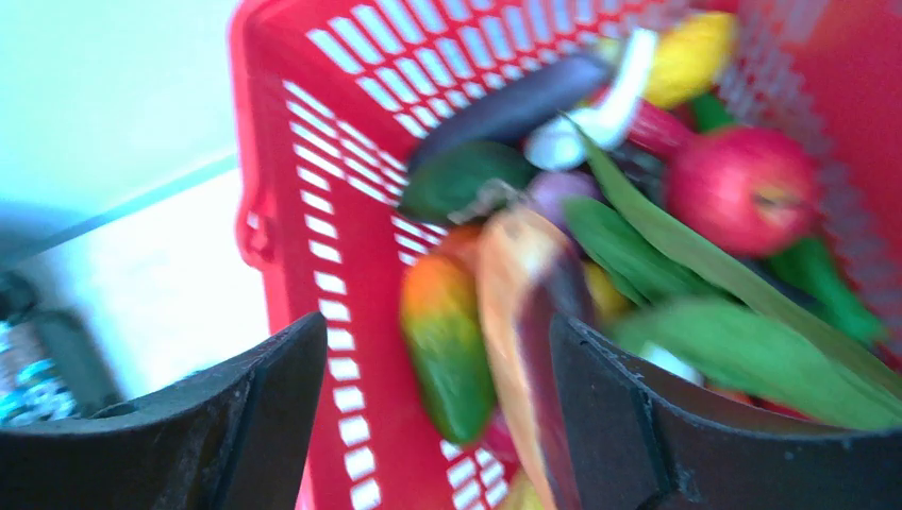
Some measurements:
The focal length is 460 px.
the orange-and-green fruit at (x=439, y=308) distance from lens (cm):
27.6
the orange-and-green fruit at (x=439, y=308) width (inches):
1.8
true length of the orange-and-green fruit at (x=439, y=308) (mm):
118
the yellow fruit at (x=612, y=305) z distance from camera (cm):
26.8
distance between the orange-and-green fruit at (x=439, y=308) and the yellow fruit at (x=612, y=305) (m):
0.101
